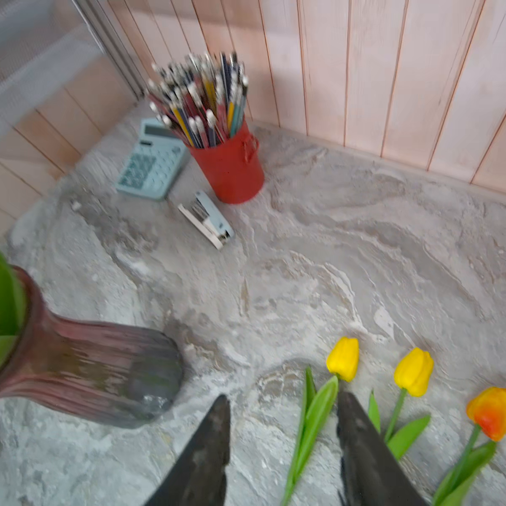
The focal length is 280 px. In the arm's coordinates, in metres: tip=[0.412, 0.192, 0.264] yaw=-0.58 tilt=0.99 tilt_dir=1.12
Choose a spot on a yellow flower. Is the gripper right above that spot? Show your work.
Yellow flower: at (344, 357)
Spot straight below the gripper: (331, 419)
Offset right in the image ~ 0.019 m
Offset up in the image ~ 0.054 m
Image right, in the arm's axes = (cos(yaw), sin(yaw)) = (cos(-0.58), sin(-0.58)) = (0.836, -0.548)
Image up, in the arm's axes = (-sin(yaw), cos(yaw)) = (0.548, 0.836)
Move = offset right * image right + offset up * image up = 0.019 * (0.836, -0.548) + 0.054 * (0.548, 0.836) = (0.045, 0.035) m
Target = tip + move = (0.412, 0.192) + (0.045, 0.035) = (0.457, 0.227) m
Distance to move = sqrt(0.045**2 + 0.035**2) = 0.057 m
Lined up (within 0.02 m)? 0.057 >= 0.02, so no
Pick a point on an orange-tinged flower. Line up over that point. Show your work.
Orange-tinged flower: at (493, 408)
Spot straight below the gripper: (331, 419)
Offset right in the image ~ 0.153 m
Offset up in the image ~ 0.008 m
Image right, in the arm's axes = (cos(yaw), sin(yaw)) = (cos(-0.58), sin(-0.58)) = (0.836, -0.548)
Image up, in the arm's axes = (-sin(yaw), cos(yaw)) = (0.548, 0.836)
Move = offset right * image right + offset up * image up = 0.153 * (0.836, -0.548) + 0.008 * (0.548, 0.836) = (0.132, -0.077) m
Target = tip + move = (0.412, 0.192) + (0.132, -0.077) = (0.544, 0.115) m
Distance to move = sqrt(0.132**2 + (-0.077)**2) = 0.153 m
Already lined up (within 0.02 m)? 0.153 >= 0.02, so no
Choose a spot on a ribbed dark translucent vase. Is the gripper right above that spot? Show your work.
Ribbed dark translucent vase: at (99, 371)
Spot straight below the gripper: (331, 419)
Offset right in the image ~ -0.198 m
Offset up in the image ~ 0.032 m
Image right, in the arm's axes = (cos(yaw), sin(yaw)) = (cos(-0.58), sin(-0.58)) = (0.836, -0.548)
Image up, in the arm's axes = (-sin(yaw), cos(yaw)) = (0.548, 0.836)
Move = offset right * image right + offset up * image up = -0.198 * (0.836, -0.548) + 0.032 * (0.548, 0.836) = (-0.148, 0.135) m
Target = tip + move = (0.412, 0.192) + (-0.148, 0.135) = (0.264, 0.327) m
Distance to move = sqrt((-0.148)**2 + 0.135**2) = 0.200 m
Lined up (within 0.02 m)? 0.200 >= 0.02, so no
